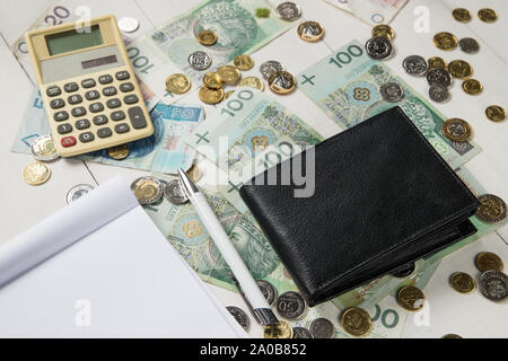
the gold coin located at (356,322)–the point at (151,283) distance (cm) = 13.8
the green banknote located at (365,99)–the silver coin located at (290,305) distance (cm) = 16.5
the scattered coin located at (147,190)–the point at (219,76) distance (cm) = 10.5
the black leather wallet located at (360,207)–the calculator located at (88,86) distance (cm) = 21.1
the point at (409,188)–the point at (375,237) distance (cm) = 4.1
